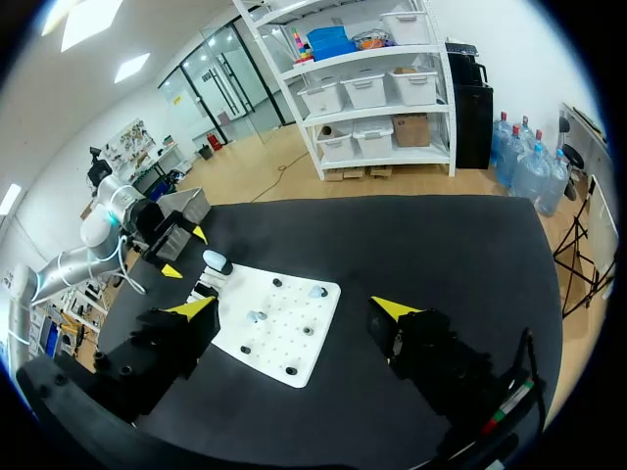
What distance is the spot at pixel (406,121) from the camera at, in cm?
I'd say 125.7cm.
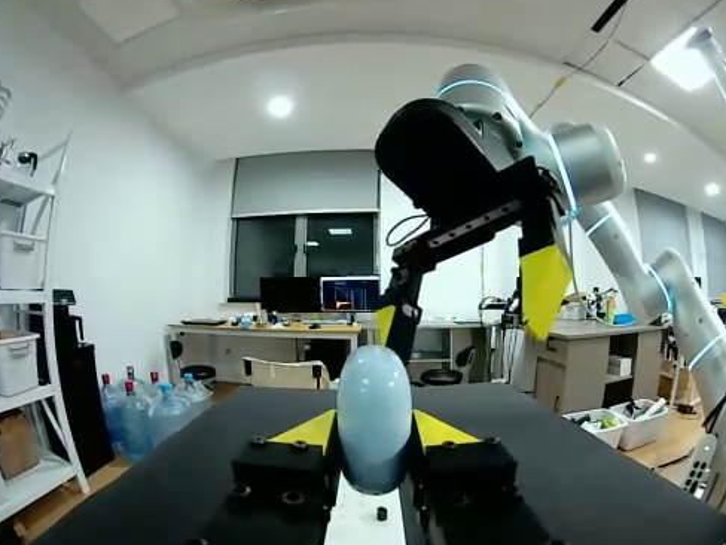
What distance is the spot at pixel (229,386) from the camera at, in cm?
I'd say 267.1cm.
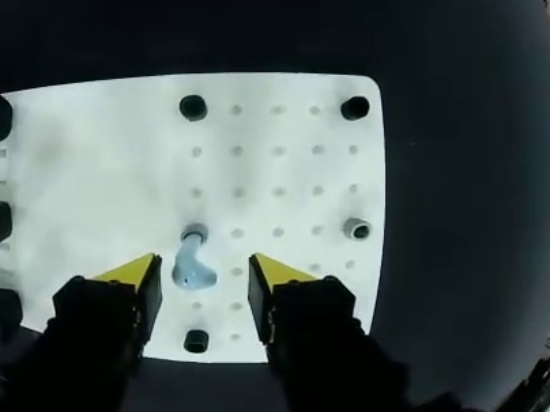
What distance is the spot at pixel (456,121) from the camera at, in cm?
I'd say 15.9cm.
